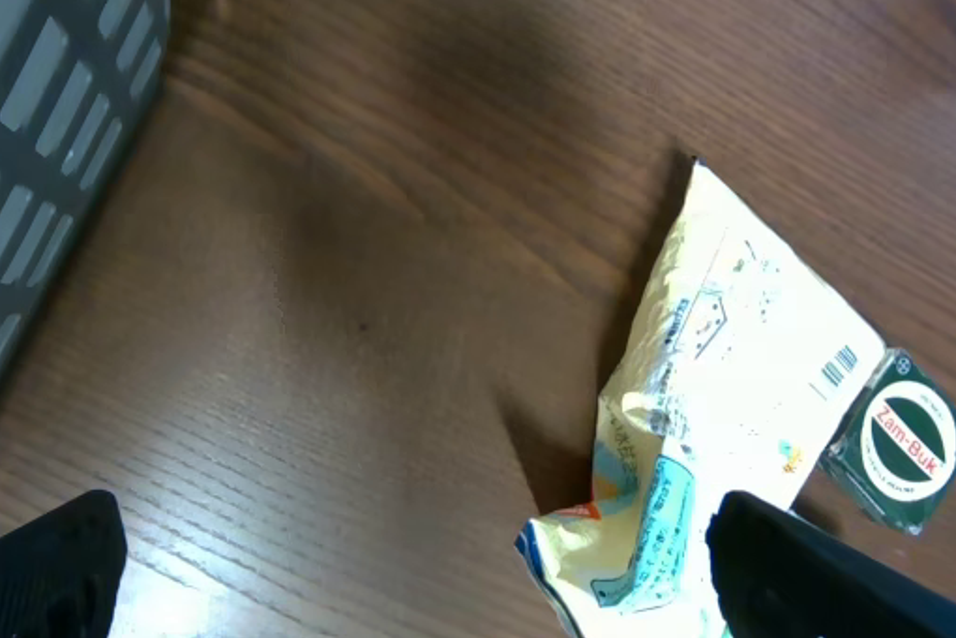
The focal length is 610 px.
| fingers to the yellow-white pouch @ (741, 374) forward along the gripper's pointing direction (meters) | 0.141 |
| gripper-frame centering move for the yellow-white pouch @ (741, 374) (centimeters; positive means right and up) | (+13.6, -6.0) |
